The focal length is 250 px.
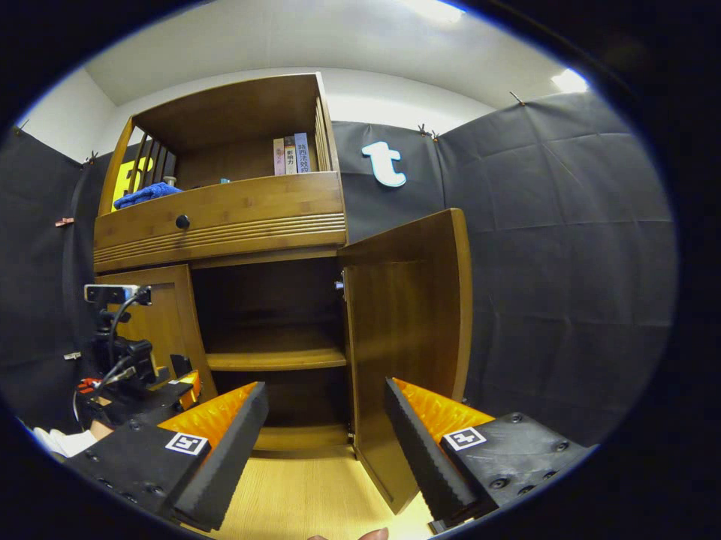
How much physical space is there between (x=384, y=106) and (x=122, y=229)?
1436mm

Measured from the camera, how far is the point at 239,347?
48.3cm

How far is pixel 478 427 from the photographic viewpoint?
69 millimetres

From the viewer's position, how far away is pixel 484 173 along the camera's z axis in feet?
2.993

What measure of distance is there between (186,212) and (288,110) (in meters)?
0.527

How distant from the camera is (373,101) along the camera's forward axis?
1.090 meters

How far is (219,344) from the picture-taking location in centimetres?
49.1

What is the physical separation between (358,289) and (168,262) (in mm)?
341

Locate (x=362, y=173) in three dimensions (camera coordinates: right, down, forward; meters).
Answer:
(0.022, -0.492, 1.002)

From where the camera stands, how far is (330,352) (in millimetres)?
461

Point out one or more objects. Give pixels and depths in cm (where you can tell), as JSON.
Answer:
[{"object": "blue cloth", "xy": [146, 193], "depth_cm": 34.0}, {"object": "wooden shoe cabinet", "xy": [260, 217], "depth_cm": 36.7}, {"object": "open top shelf", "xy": [230, 160], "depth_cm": 69.1}, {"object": "pale wood floor", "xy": [305, 487]}]

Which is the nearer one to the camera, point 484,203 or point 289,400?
point 289,400

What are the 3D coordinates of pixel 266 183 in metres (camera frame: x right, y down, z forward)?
(-0.158, -0.175, 0.370)

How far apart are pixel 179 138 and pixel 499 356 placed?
1573 millimetres

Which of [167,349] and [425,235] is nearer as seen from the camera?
[425,235]

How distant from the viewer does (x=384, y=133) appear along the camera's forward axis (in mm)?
1065

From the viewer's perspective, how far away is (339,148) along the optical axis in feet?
3.205

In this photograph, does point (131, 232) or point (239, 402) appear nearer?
point (239, 402)
